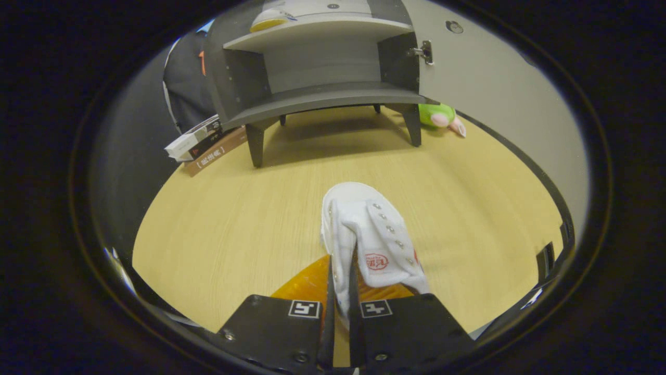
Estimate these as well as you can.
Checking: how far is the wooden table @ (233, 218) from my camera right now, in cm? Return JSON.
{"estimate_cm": 22.7}
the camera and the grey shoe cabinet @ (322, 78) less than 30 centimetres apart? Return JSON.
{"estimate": false}
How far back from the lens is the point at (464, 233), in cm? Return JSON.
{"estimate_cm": 16.8}
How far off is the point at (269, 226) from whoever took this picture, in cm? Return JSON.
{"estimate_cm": 21.1}
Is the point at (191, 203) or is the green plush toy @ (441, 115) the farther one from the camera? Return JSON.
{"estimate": "green plush toy @ (441, 115)"}
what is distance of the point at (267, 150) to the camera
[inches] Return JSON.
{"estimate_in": 15.6}
